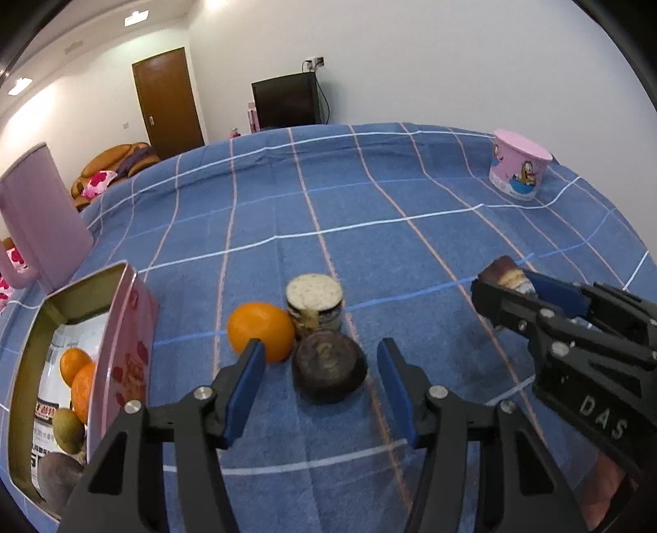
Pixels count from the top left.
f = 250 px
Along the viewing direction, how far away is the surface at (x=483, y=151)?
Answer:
31.9 cm
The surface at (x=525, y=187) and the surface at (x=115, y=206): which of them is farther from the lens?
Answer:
The surface at (x=115, y=206)
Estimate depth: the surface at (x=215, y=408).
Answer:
7.0 cm
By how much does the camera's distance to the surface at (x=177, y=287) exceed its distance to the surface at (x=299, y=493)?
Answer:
10.6 cm
